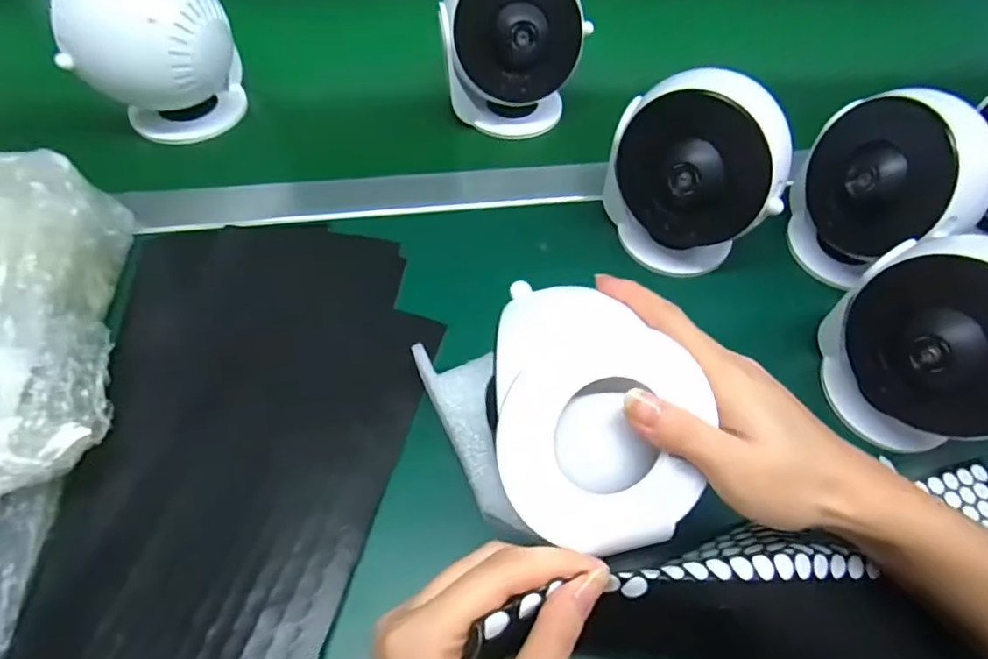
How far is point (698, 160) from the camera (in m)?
0.340
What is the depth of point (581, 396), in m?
0.209
